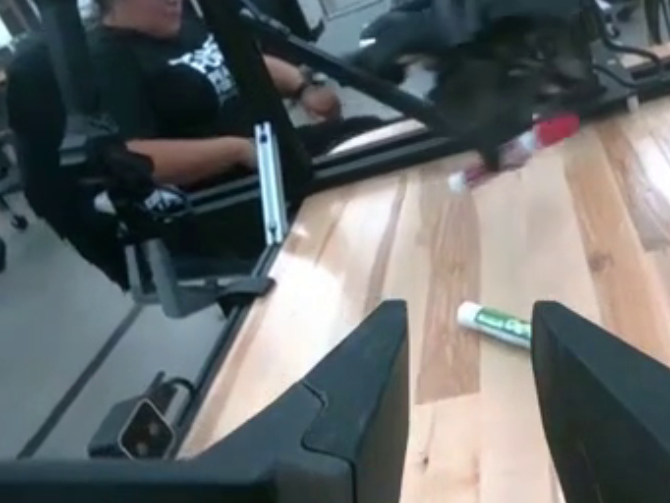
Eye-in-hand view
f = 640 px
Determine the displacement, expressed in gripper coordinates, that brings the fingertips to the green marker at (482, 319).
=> 42mm right, 178mm down, 309mm forward
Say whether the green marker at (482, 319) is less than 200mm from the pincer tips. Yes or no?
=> no
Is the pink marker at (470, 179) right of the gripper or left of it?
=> right
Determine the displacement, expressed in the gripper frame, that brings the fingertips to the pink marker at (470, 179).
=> 38mm right, 99mm down, 390mm forward
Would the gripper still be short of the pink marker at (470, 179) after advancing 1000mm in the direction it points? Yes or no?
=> no
